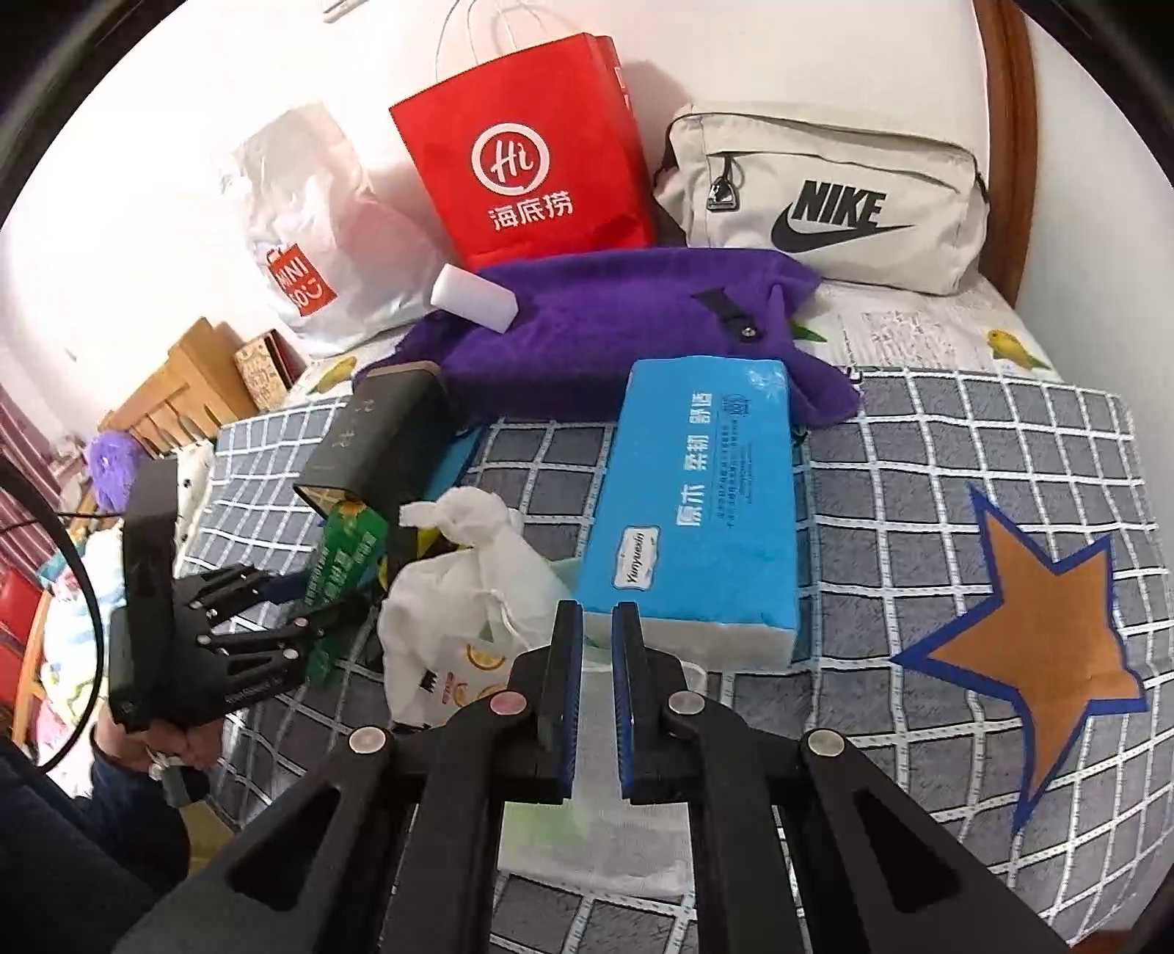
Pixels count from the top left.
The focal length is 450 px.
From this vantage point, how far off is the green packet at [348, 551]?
around 244 mm
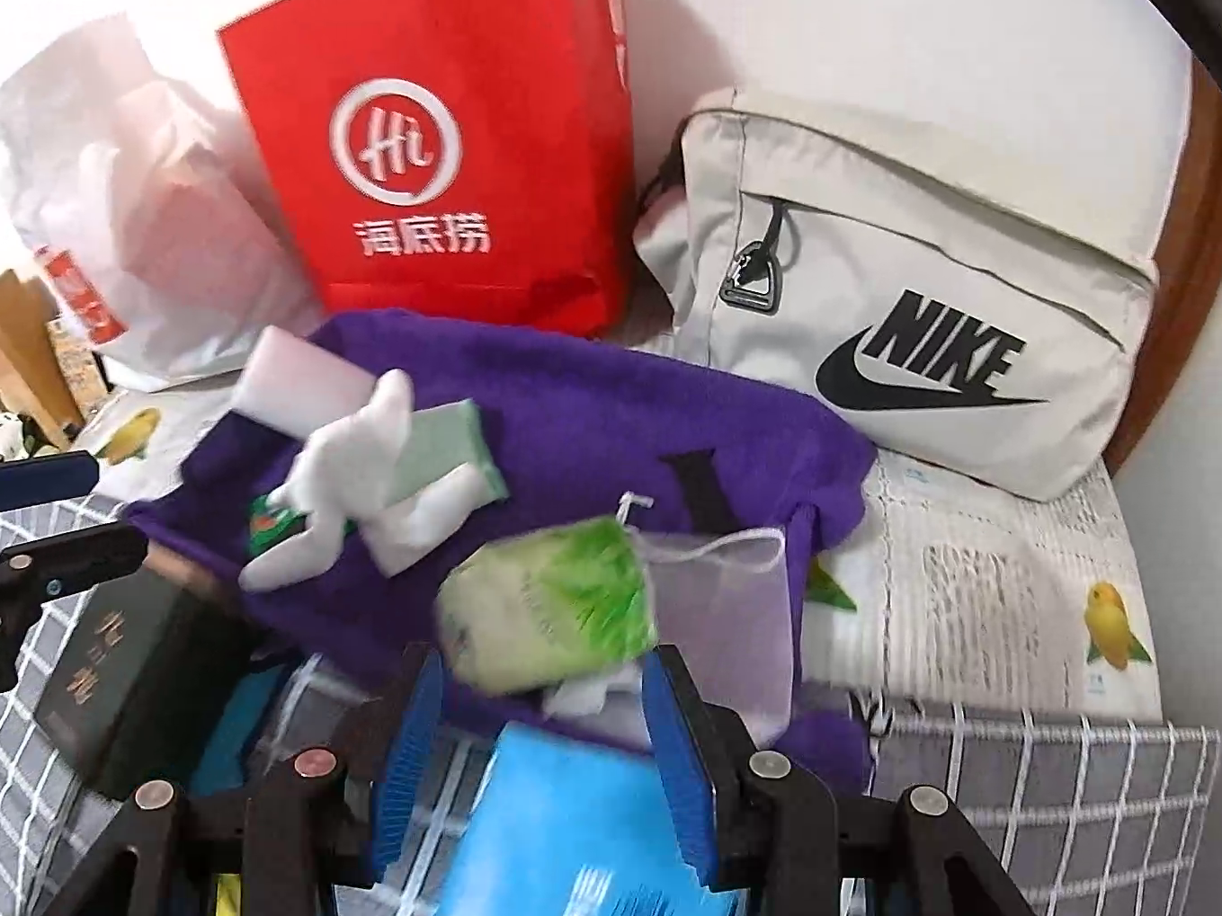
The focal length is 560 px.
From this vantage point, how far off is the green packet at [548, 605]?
around 212 mm
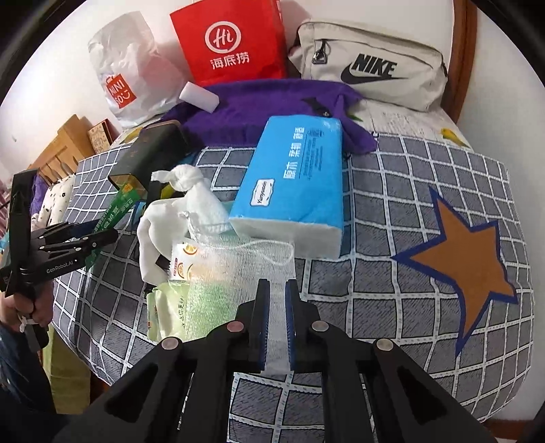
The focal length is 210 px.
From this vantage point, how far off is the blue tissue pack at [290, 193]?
around 159 mm
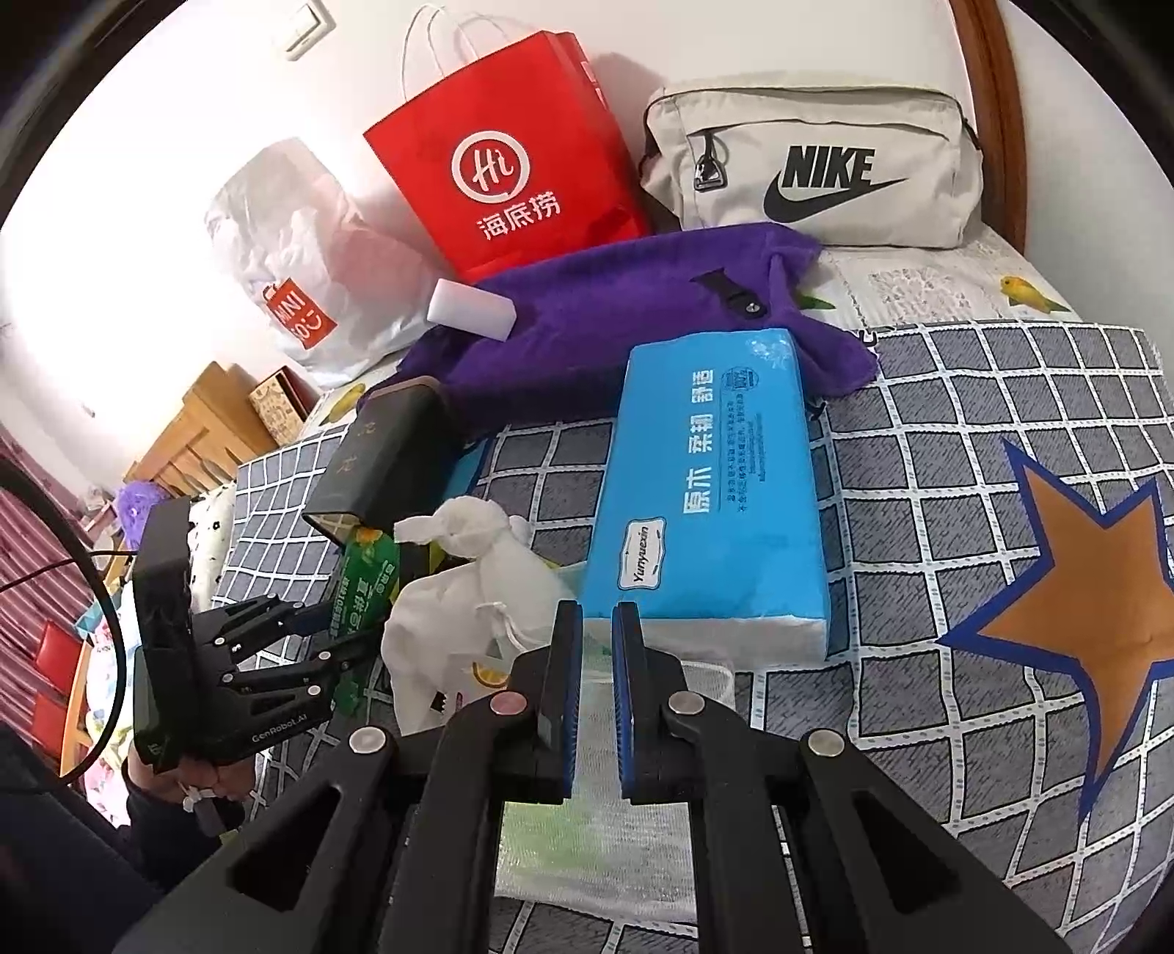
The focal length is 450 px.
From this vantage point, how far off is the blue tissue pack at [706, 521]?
around 155 mm
